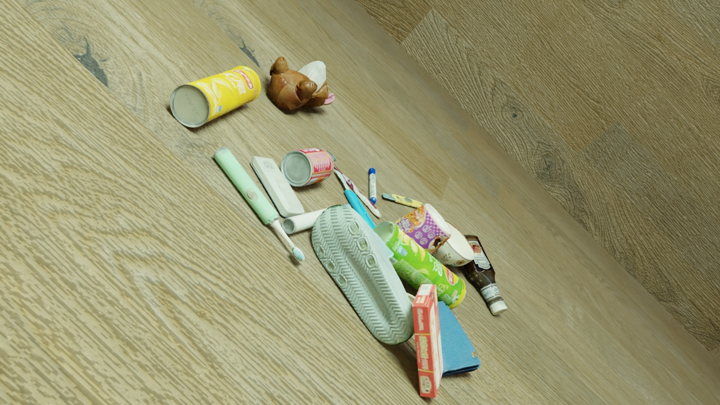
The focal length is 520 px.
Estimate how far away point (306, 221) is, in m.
0.896
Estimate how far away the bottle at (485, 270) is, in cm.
120.7
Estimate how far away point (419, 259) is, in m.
0.915
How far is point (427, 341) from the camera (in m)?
0.767
